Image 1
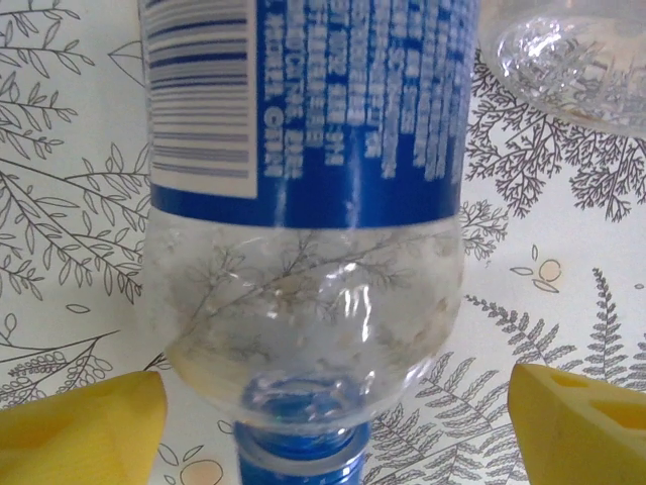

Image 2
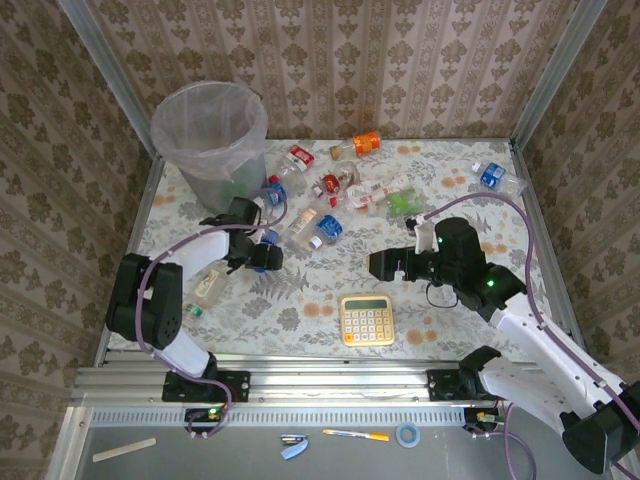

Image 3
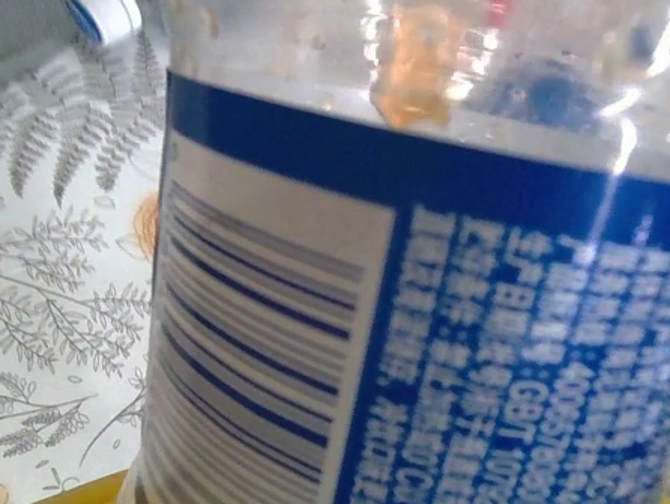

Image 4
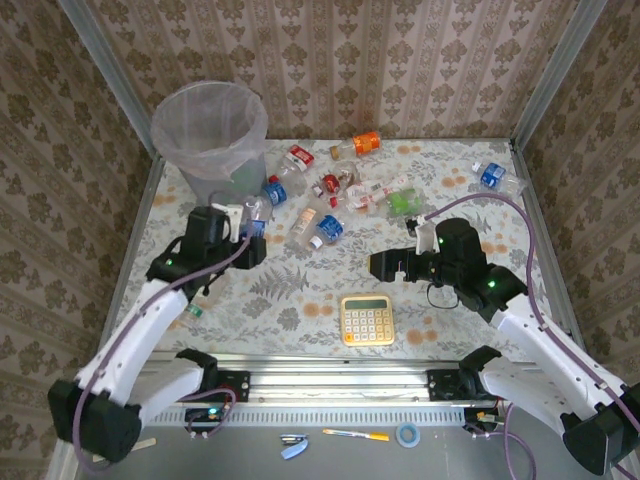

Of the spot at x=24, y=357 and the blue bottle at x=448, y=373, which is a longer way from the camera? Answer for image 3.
Of the two, the spot at x=24, y=357 and the blue bottle at x=448, y=373, the farther is the spot at x=24, y=357.
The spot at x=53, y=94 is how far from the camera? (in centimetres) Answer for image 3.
Along the camera's viewing axis, the spot at x=53, y=94 is 29.4 cm out.
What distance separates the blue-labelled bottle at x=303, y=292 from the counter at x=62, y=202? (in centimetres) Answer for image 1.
A string stretched from the blue-labelled bottle at x=303, y=292 to the counter at x=62, y=202 would measure 7.3 cm.
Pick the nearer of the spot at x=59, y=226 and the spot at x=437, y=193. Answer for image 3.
Measured from the camera, the closer of the spot at x=59, y=226 and the spot at x=437, y=193 is the spot at x=437, y=193.
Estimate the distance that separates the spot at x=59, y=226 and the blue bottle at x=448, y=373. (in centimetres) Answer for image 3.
Straight-line distance, the spot at x=59, y=226 to the blue bottle at x=448, y=373: 26.3 cm.
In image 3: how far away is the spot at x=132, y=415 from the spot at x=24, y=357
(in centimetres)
Between the spot at x=24, y=357 and the spot at x=132, y=415, the distance is 5.3 cm.
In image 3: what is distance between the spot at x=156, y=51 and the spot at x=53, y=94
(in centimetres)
The distance separating the spot at x=156, y=51 and the spot at x=53, y=94 is roughly 5.8 cm.
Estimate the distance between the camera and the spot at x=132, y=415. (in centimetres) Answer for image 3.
The distance between the lens and the spot at x=132, y=415 is 25.2 cm.
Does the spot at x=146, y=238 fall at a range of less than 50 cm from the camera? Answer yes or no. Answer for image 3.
Yes.
